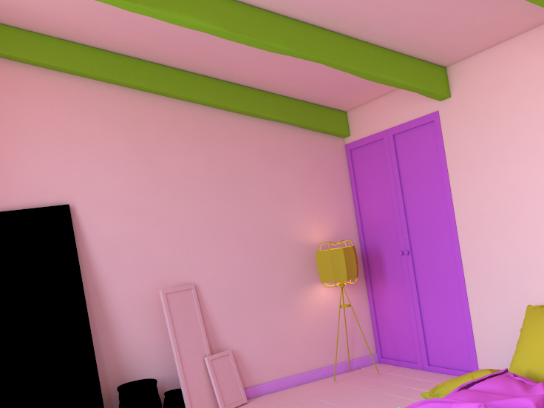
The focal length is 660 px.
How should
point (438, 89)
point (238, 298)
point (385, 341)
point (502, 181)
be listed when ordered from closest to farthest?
1. point (502, 181)
2. point (438, 89)
3. point (238, 298)
4. point (385, 341)

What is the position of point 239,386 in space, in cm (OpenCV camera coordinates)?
(-32, 184, 661)

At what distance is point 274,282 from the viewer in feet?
23.2

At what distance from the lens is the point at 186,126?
6.84m

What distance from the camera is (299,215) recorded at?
7297mm

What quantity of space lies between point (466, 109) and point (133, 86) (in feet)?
10.5

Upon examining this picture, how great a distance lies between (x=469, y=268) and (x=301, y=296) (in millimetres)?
1974

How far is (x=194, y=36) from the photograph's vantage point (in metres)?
5.91

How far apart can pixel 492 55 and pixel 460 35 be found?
15.1 inches

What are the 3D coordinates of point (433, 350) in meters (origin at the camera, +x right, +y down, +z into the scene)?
(1.66, 1.51, 6.62)

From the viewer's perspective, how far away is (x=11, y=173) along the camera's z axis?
239 inches

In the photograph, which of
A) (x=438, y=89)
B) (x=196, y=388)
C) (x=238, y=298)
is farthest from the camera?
(x=238, y=298)

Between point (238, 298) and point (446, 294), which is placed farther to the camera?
point (238, 298)

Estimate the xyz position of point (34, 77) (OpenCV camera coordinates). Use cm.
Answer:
(-220, -118, 626)

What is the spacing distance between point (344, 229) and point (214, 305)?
1.78 metres

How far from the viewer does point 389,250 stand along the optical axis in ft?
23.4

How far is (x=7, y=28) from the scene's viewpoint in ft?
19.9

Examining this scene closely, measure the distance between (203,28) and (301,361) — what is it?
148 inches

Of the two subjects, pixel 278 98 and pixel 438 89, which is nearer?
pixel 438 89

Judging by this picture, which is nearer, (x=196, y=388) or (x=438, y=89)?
(x=438, y=89)

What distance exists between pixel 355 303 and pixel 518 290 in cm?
233

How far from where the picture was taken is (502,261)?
5.63 meters

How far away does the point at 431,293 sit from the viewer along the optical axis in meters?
6.56
